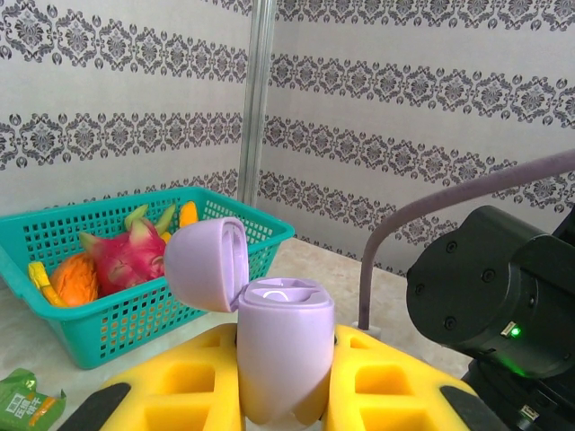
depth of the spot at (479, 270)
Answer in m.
roughly 0.156 m
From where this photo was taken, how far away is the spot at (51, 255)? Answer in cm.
roughly 50.4 cm
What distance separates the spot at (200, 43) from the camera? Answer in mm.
roughly 664 mm
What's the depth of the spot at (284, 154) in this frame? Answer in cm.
roughly 83.4 cm
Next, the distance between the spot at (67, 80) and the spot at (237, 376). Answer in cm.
roughly 55.4 cm
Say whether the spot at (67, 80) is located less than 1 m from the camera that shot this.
yes
